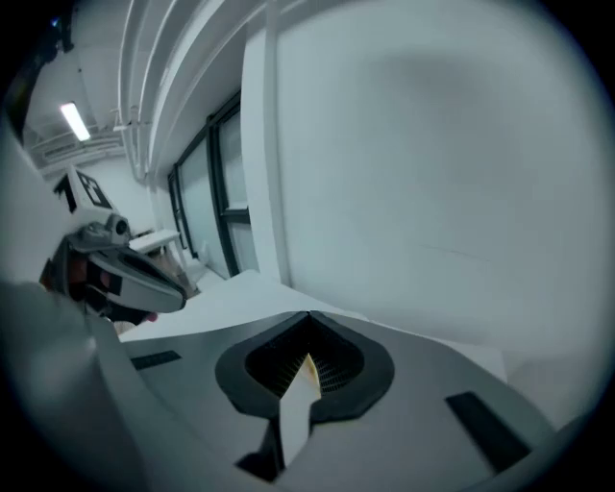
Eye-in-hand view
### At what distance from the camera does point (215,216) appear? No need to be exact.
117 centimeters

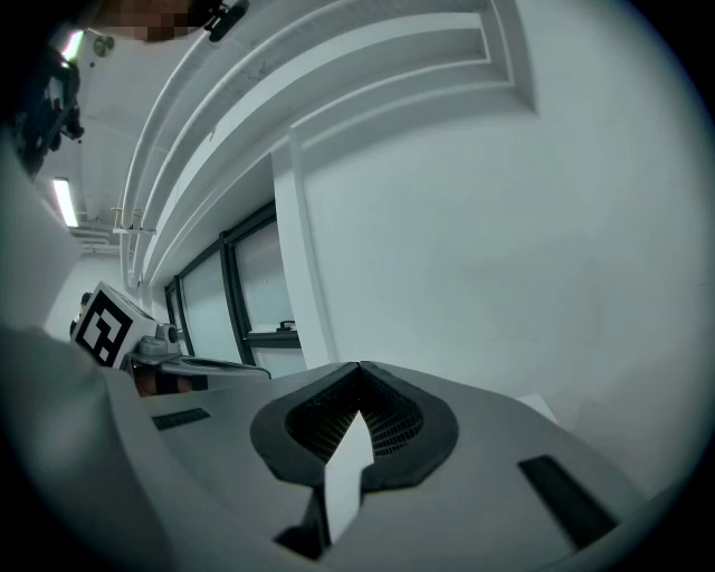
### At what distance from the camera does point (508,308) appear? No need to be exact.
36 centimeters

